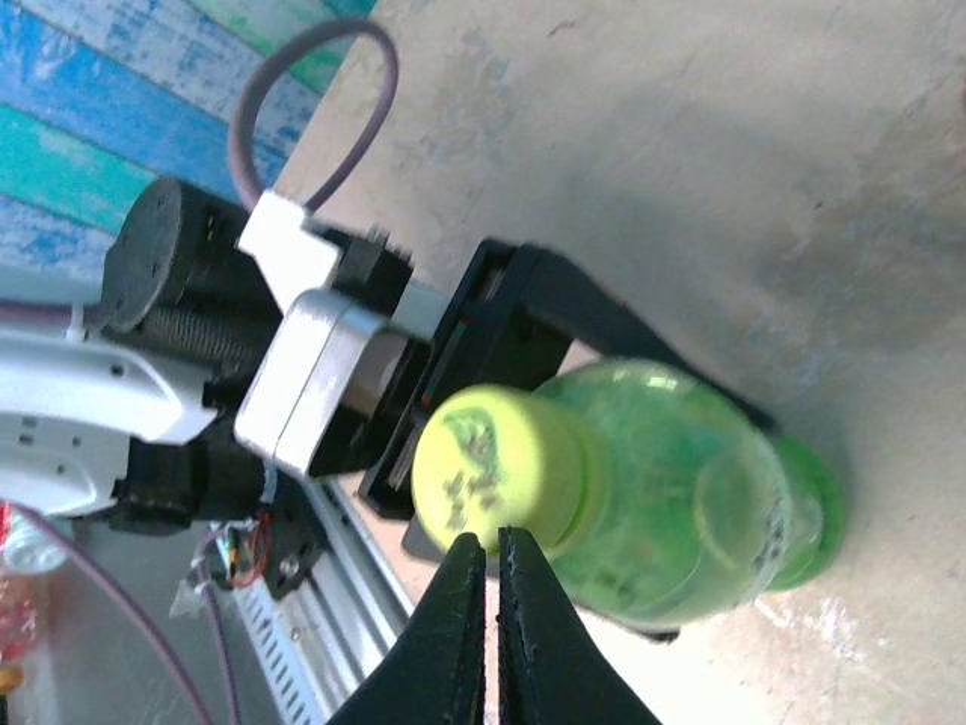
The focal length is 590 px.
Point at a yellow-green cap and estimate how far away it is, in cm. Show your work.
Location: (504, 456)
Edges: (412, 467), (599, 472)
Size in pixels = sqrt((599 - 412)^2 + (472 - 467)^2) = 187 px
Actual size ≈ 3.4 cm
Distance from the camera = focal length * actual size / size in pixels = 590 * 3.4 / 187 = 10.7 cm
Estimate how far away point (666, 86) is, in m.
0.357
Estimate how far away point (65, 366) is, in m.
0.232
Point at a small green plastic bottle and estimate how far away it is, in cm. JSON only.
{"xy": [666, 512], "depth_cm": 11.8}
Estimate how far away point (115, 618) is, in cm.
62.4
